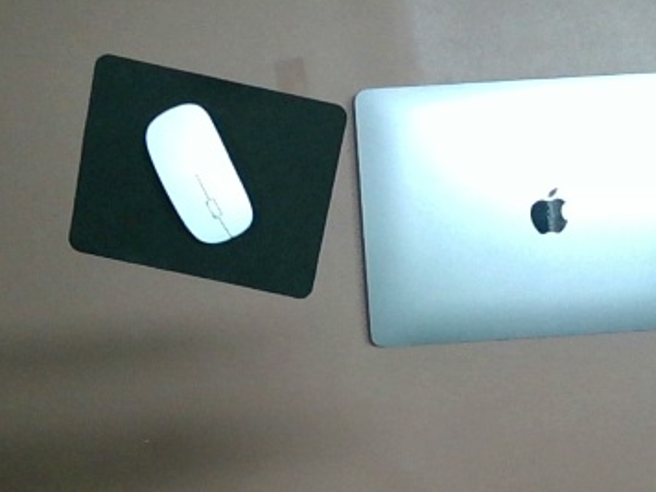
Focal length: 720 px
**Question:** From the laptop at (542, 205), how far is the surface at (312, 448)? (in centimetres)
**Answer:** About 28.5 centimeters.

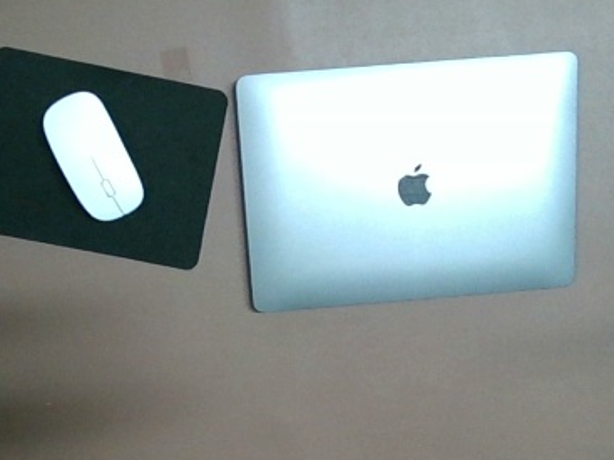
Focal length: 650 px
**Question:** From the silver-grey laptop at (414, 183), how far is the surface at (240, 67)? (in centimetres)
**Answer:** About 18.5 centimeters.

